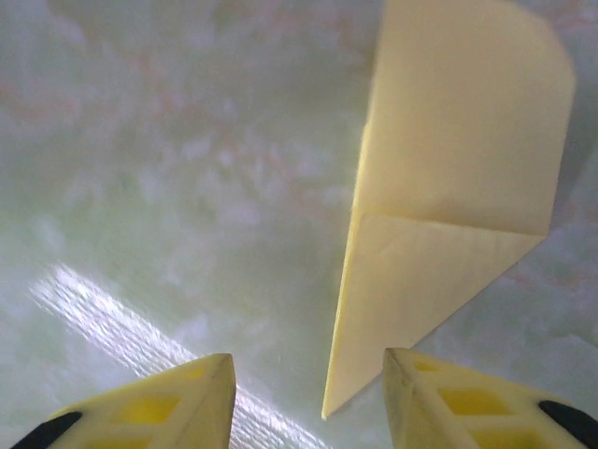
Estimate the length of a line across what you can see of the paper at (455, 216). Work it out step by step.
True span: about 9.6 cm
Edge pixels: (354, 200), (546, 231)
Span in pixels = sqrt((546 - 354)^2 + (231 - 200)^2) = 194 px
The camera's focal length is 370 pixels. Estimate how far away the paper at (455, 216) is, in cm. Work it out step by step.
Depth = focal length * true span / span in pixels = 370 * 9.6 / 194 = 18.3 cm
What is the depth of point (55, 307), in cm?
16.7
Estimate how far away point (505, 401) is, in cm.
6.4
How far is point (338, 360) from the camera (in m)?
0.17
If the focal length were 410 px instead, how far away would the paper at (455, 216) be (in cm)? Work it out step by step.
Depth = focal length * true span / span in pixels = 410 * 9.6 / 194 = 20.3 cm
